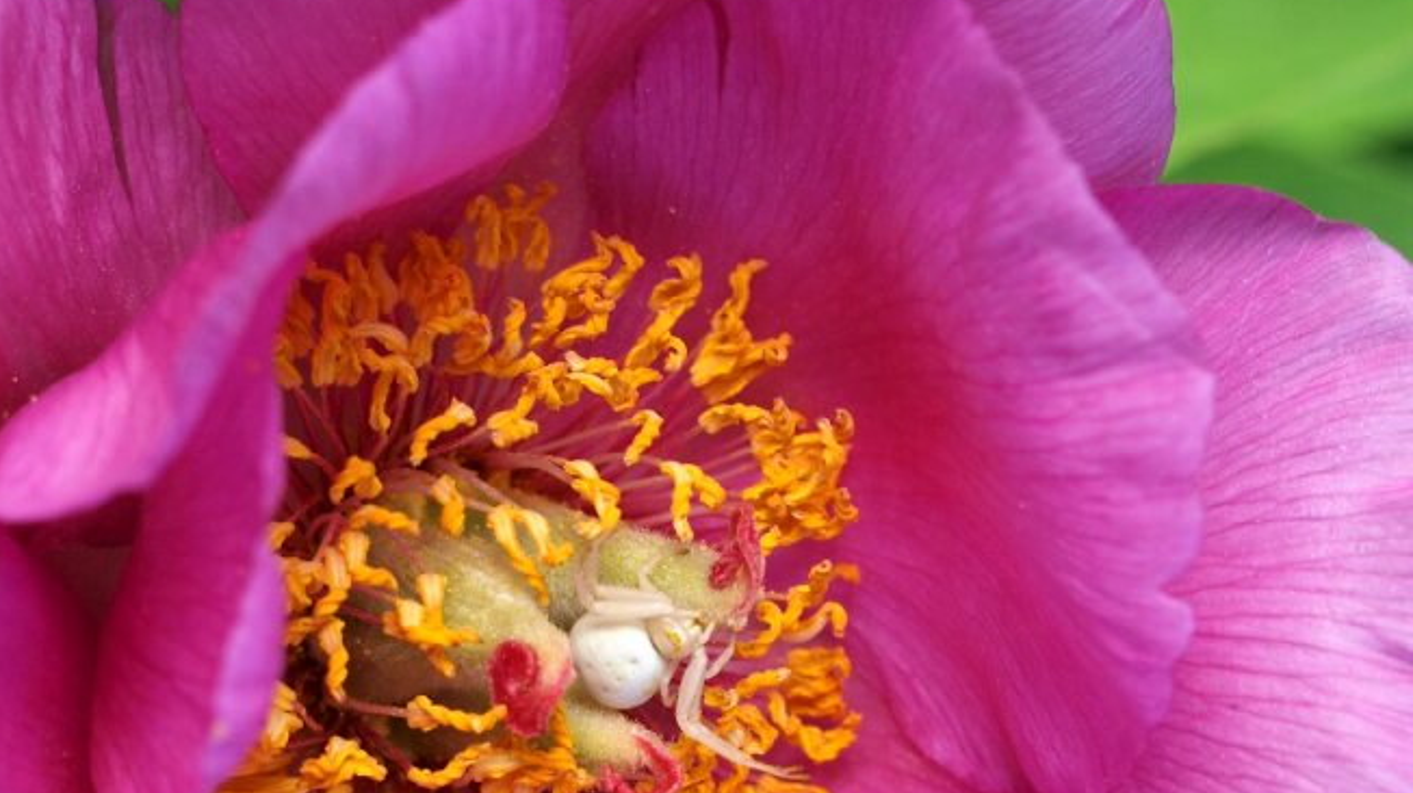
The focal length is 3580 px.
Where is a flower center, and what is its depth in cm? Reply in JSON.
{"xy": [534, 622], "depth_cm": 22.2}
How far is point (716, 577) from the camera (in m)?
0.23
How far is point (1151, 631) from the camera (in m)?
0.20
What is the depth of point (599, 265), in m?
0.22
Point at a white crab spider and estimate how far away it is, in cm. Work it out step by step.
Pixel: (651, 659)
Opposite edges: (579, 592), (783, 772)
Size in pixels = √((783 - 579)² + (772 - 592)²) = 272 px
True size ≈ 1.7 cm
Depth = focal length · true size / size in pixels = 3580 · 1.7 / 272 = 22.4 cm
